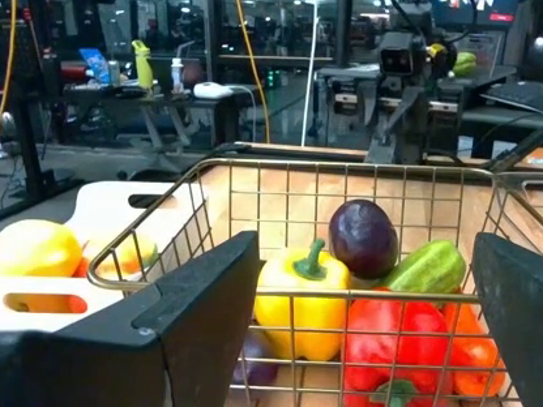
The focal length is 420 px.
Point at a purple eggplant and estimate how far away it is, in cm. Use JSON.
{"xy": [364, 238], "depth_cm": 33.9}
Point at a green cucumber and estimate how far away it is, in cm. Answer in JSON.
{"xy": [434, 268], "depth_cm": 36.0}
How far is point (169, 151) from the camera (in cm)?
333.7
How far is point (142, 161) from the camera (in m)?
3.493
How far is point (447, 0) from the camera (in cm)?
140.9
